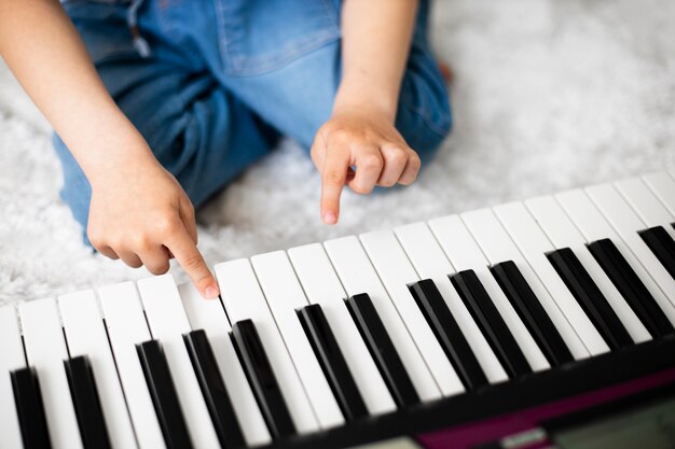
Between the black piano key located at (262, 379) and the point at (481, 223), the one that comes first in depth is the black piano key located at (262, 379).
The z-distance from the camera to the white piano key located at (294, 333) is 578 mm.
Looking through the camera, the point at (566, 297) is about 612 mm away.
